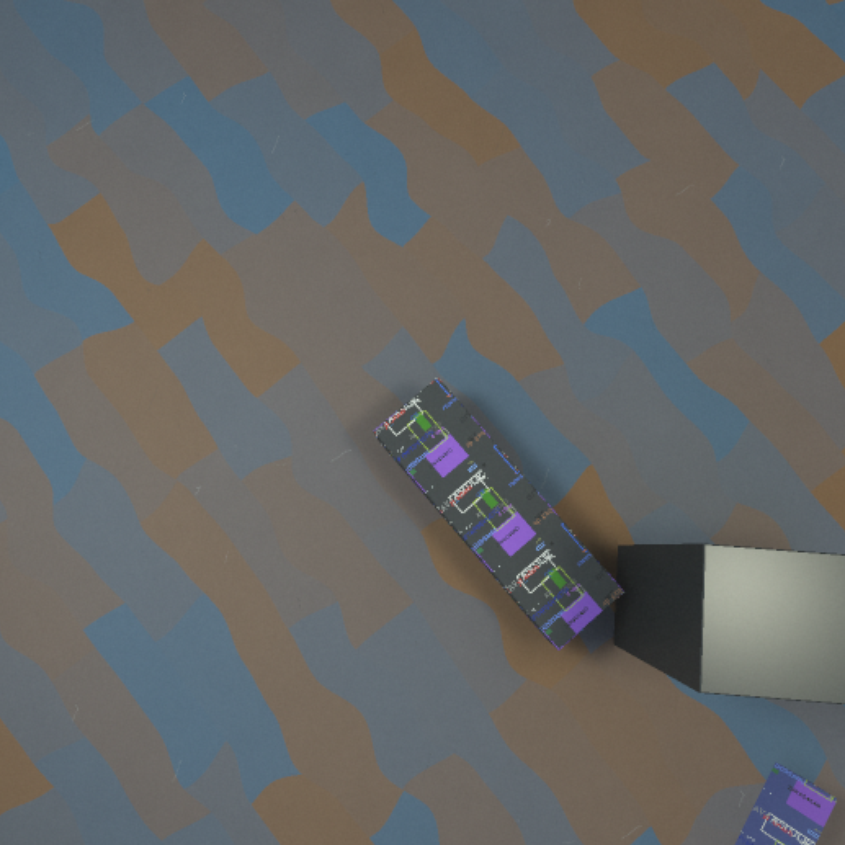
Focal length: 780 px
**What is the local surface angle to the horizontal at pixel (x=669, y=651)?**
90°.

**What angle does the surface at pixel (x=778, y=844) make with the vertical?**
40°.

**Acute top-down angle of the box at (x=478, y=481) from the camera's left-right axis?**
50°.

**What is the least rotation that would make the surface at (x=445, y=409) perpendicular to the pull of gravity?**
0°.

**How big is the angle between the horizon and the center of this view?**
81°.

